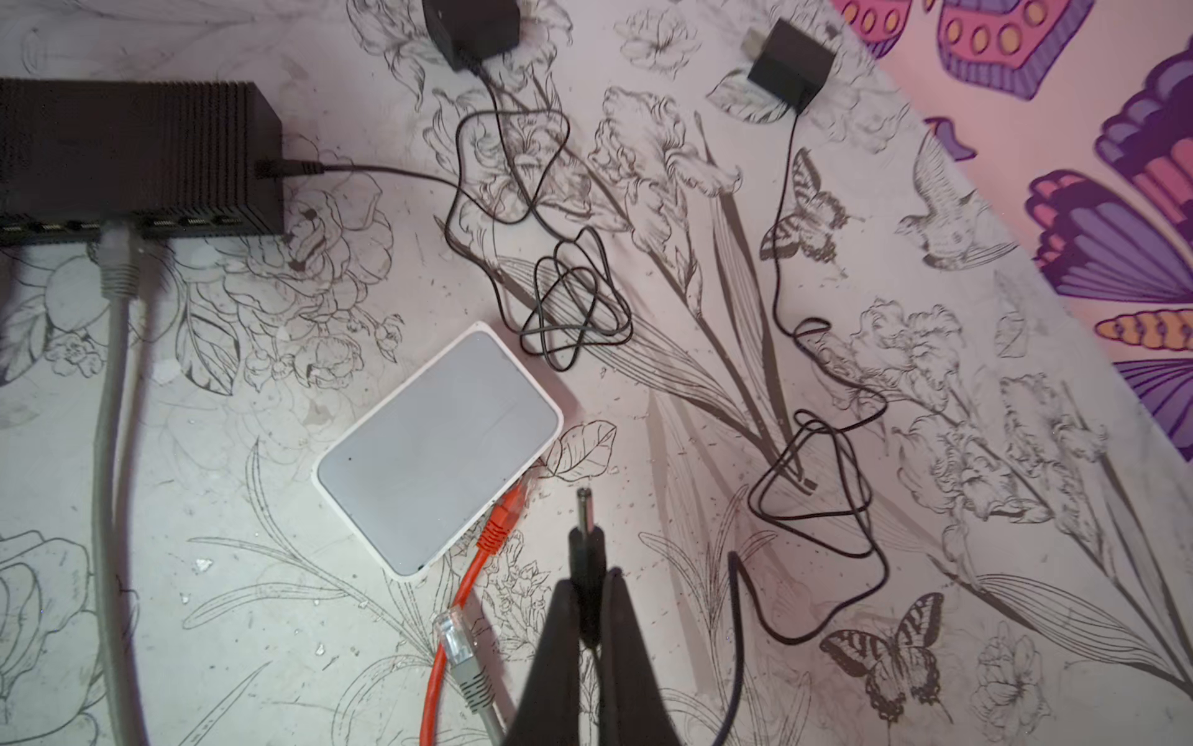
Which way in the image would the black barrel plug need to slide to cover the black power lead, right or left?
(A) right
(B) left
=> B
A tray lid slides in from the camera's right side. Which is hidden last: the black power lead or the black barrel plug?
(A) the black barrel plug
(B) the black power lead
=> B
For which would a laser rangefinder at the camera measure a longer light flight time: the white switch or the black barrel plug?
(A) the white switch
(B) the black barrel plug
=> A
